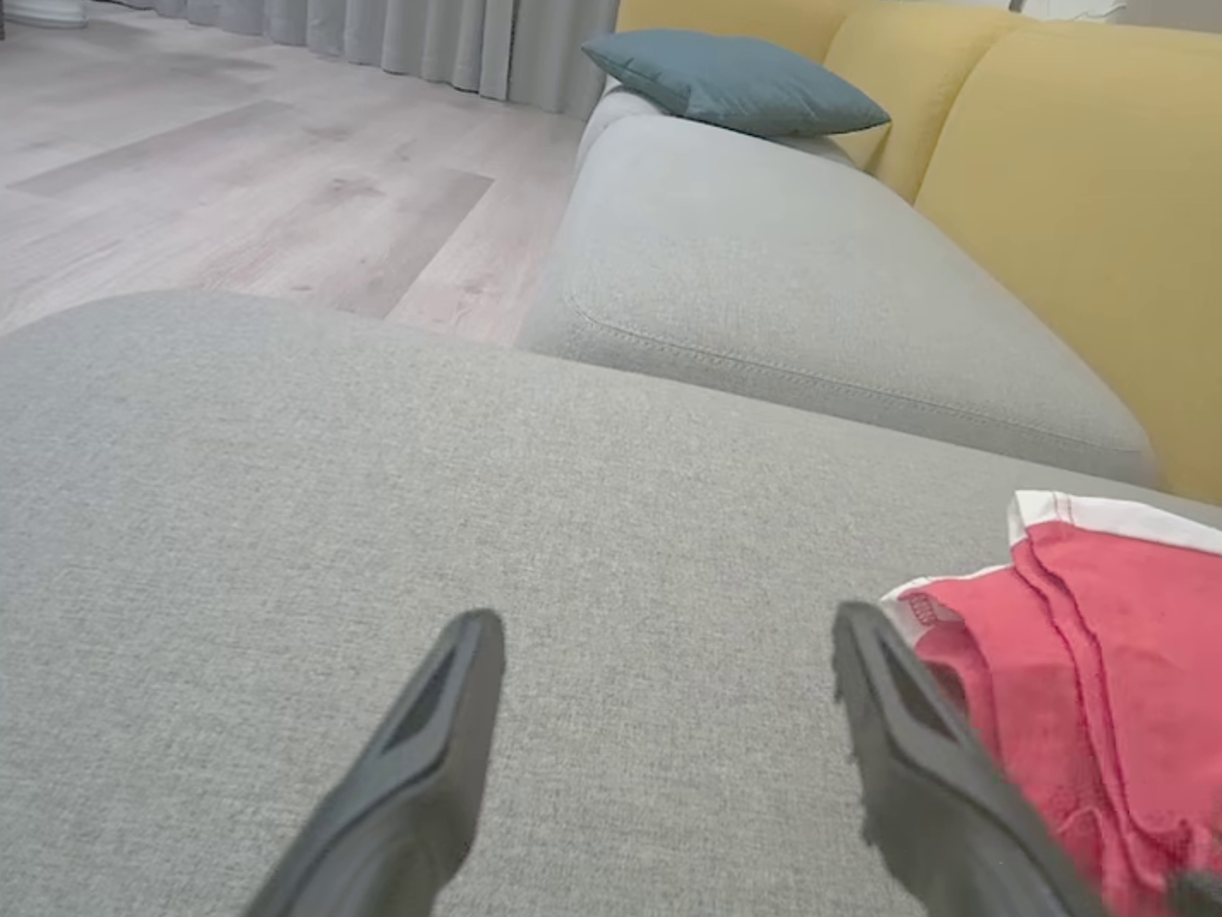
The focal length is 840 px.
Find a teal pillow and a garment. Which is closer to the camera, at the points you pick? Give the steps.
Teal pillow: at (736, 83), depth ≈ 158.5 cm
Garment: at (1192, 696), depth ≈ 22.5 cm
Depths: 22.5 < 158.5
Answer: garment
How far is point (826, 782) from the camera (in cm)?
24.5
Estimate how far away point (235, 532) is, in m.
0.276
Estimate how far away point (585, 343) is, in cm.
65.3
